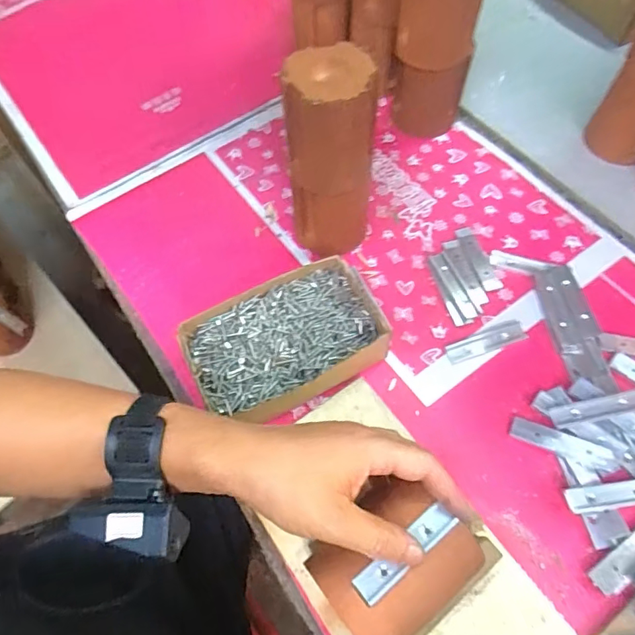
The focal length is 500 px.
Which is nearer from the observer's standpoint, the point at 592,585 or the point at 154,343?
the point at 592,585

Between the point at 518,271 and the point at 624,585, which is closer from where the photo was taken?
the point at 624,585

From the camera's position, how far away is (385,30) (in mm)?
567

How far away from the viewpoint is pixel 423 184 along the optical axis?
22.76 inches

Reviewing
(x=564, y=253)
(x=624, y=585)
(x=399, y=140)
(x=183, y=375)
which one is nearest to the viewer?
(x=624, y=585)

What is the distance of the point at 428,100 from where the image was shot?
570 millimetres

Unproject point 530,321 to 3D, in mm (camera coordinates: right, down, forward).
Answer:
(203, 4, 493)

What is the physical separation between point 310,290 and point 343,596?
0.255 metres

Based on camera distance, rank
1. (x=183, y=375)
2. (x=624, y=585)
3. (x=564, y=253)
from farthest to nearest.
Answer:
(x=564, y=253), (x=183, y=375), (x=624, y=585)

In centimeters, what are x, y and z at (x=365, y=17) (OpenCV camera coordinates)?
(5.4, -34.3, 56.6)

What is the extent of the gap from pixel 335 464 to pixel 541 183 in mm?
424

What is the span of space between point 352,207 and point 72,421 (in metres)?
0.315

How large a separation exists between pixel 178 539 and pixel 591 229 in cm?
49.6

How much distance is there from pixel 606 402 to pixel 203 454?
0.339 meters

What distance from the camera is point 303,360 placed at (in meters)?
0.453

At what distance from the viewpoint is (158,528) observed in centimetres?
30.5

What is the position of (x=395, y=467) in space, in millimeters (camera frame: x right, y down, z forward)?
(50, 97, 333)

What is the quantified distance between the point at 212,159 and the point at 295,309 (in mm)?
254

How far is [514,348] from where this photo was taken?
1.584ft

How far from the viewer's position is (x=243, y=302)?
0.466 metres

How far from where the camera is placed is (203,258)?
0.545 m

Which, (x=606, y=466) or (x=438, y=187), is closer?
(x=606, y=466)

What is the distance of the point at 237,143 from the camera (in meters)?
0.617
